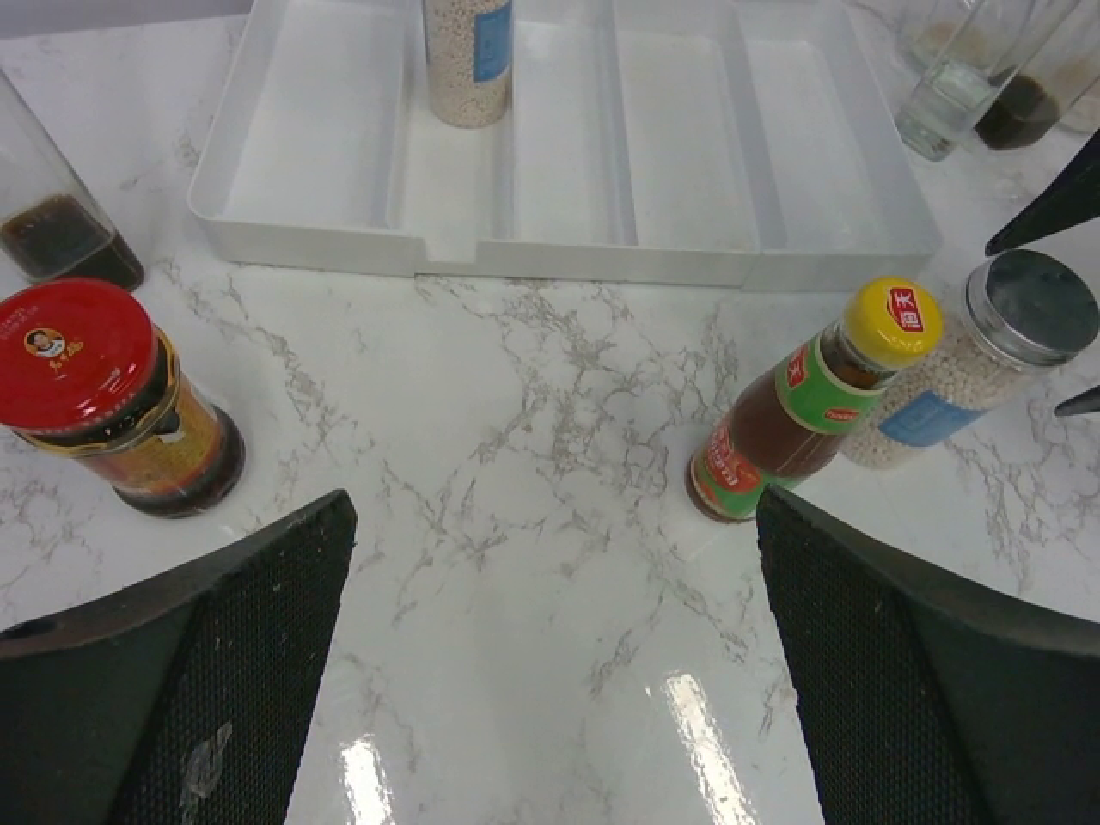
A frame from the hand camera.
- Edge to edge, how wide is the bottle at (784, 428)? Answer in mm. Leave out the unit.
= 42
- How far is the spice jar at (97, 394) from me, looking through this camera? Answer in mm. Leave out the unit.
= 249
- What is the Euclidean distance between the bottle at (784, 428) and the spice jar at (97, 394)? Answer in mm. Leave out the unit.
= 276
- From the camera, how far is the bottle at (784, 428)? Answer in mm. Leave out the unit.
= 296
